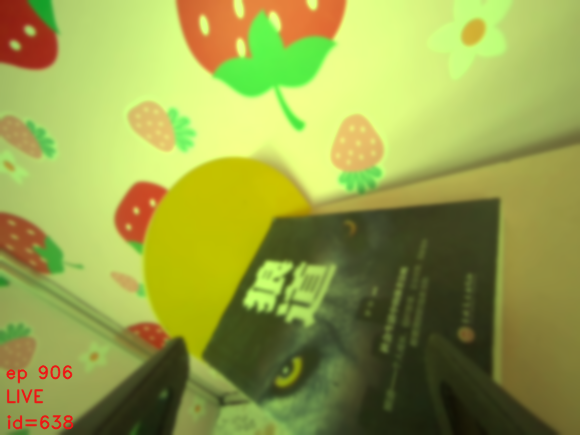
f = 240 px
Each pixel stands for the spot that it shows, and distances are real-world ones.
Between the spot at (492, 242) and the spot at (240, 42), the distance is 0.274m.
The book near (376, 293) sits 0.145m from the camera.
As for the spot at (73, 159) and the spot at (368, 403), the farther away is the spot at (73, 159).
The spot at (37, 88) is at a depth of 0.352m.
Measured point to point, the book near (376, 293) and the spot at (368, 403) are 0.053m apart.
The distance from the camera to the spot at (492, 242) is 0.123m.
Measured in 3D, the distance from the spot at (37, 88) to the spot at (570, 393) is 0.563m.
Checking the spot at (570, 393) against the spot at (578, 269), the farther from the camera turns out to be the spot at (578, 269).
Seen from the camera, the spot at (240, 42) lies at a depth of 0.253m.
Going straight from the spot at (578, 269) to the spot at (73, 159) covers 0.573m.
